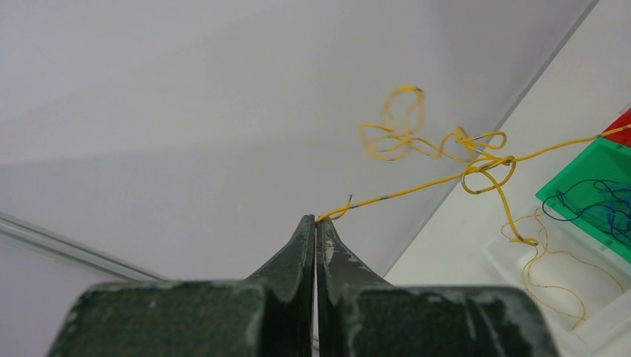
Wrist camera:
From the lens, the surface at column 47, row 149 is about 58 cm away.
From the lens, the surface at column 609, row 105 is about 56 cm away.
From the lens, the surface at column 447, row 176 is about 78 cm away.
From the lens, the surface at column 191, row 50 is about 58 cm away.
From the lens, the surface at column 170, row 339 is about 3 cm away.
